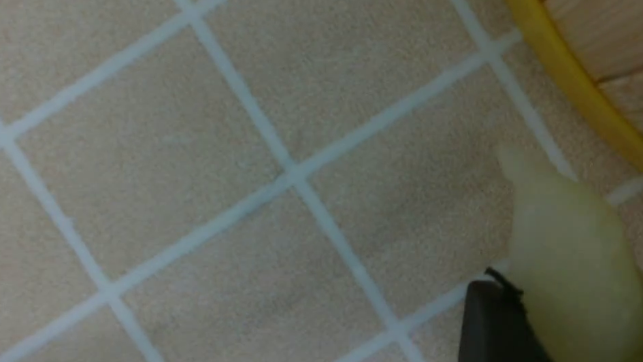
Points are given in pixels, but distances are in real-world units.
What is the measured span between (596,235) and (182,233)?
86mm

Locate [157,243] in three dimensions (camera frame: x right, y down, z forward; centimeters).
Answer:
(-3.7, 1.4, 14.0)

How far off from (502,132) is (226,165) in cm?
6.1

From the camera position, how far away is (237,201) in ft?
0.45

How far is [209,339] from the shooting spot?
140 mm

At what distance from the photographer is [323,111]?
0.14m

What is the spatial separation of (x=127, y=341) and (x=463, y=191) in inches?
3.27

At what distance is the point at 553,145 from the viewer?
0.13m

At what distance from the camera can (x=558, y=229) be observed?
116mm

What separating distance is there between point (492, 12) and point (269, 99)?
5.2 centimetres

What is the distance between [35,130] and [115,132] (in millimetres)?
18

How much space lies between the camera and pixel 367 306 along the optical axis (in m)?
0.14

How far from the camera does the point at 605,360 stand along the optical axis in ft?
0.34

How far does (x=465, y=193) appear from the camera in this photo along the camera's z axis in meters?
0.14

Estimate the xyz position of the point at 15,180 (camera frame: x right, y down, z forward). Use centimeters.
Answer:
(-6.9, 0.0, 14.1)

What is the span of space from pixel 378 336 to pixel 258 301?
0.092 ft

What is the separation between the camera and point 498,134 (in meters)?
0.13

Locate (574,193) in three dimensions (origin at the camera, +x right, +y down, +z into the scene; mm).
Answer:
(49, 2, 118)
